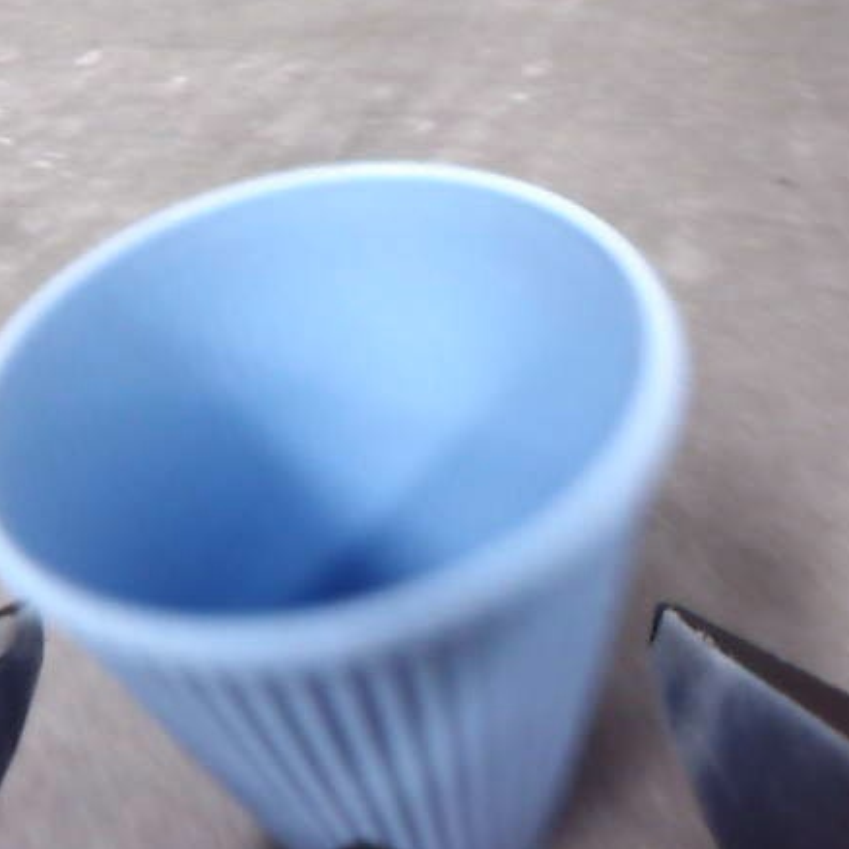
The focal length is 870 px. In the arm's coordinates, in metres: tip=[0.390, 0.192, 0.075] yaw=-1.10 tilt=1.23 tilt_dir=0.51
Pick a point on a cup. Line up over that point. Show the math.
Cup: at (355, 574)
Spot straight below the gripper: (382, 799)
Offset right in the picture ≈ -0.001 m
Offset up in the picture ≈ 0.021 m
Picture right, in the arm's axes = (cos(yaw), sin(yaw)) = (cos(-1.10), sin(-1.10)) = (0.454, -0.891)
Picture up, in the arm's axes = (-sin(yaw), cos(yaw)) = (0.891, 0.454)
Move = offset right × picture right + offset up × picture up = -0.001 × (0.454, -0.891) + 0.021 × (0.891, 0.454) = (0.018, 0.010) m
Target = tip + move = (0.390, 0.192) + (0.018, 0.010) = (0.408, 0.202) m
Distance to move = √(0.018² + 0.010²) = 0.021 m
Already lined up (within 0.02 m)? 0.021 ≥ 0.02, so no
